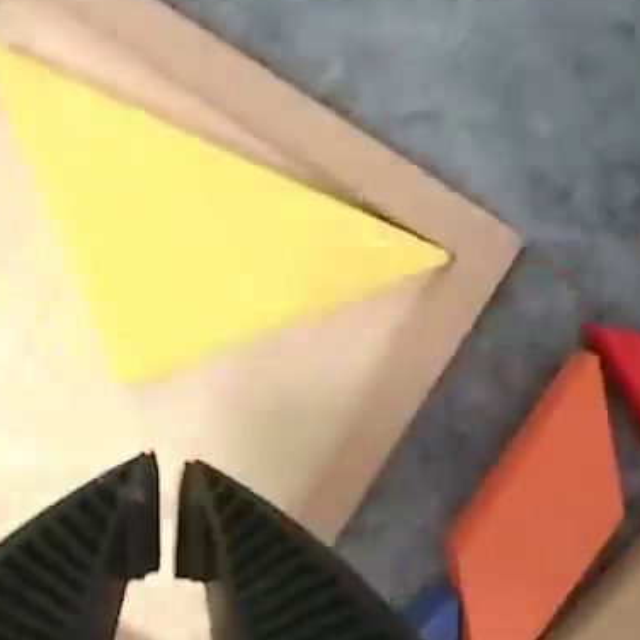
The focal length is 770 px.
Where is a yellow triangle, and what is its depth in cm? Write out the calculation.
Position in the image: (186, 228)
Edge pixels: (115, 372), (218, 147)
Size in pixels = sqrt((218 - 115)^2 + (372 - 147)^2) = 247 px
Physical size: about 4.9 cm
Depth = focal length * physical size / size in pixels = 770 * 4.9 / 247 = 15.3 cm
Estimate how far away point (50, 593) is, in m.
0.097
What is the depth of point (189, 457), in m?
0.158
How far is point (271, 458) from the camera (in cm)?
15.9
